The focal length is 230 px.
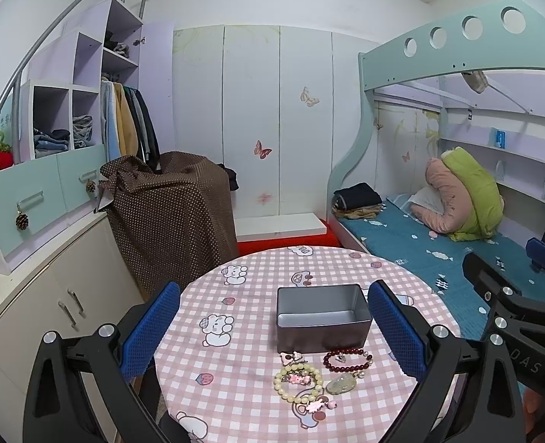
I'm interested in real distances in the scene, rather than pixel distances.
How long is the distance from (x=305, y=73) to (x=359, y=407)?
5.783ft

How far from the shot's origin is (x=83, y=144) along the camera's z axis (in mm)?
764

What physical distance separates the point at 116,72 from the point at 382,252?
79.91 inches

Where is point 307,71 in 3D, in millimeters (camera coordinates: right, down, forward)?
(246, -1067, 1402)

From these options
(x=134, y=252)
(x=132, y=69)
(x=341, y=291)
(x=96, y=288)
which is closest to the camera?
(x=341, y=291)

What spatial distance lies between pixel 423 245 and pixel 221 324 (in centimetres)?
121.7

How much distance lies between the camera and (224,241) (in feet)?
3.689

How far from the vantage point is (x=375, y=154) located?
1.679 metres

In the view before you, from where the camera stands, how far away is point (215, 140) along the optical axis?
1.521 metres

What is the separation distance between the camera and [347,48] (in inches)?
52.85

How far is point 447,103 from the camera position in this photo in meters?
1.468

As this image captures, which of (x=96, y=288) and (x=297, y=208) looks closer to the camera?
(x=96, y=288)

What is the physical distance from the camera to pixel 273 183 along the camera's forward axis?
5.541 feet

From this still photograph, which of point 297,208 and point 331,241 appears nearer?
point 331,241

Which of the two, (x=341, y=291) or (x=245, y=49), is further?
(x=245, y=49)

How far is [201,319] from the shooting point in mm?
401

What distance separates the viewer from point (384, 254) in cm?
110.2

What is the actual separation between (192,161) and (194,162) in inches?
1.01

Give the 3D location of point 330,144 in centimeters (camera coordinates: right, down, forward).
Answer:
(42.5, -56.9, 162.4)

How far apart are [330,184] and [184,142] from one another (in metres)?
1.112

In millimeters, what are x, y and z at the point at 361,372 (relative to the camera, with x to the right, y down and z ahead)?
(130, 223, 273)

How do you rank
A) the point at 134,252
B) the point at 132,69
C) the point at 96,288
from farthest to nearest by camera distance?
the point at 132,69
the point at 134,252
the point at 96,288

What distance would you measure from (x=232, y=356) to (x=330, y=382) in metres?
0.157
